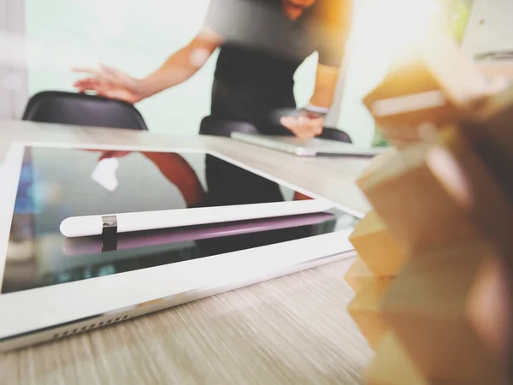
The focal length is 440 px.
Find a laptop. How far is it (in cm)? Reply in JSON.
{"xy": [307, 146], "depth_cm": 78.2}
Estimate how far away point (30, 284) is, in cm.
34.2
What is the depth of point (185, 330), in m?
0.340
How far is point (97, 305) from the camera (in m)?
0.337
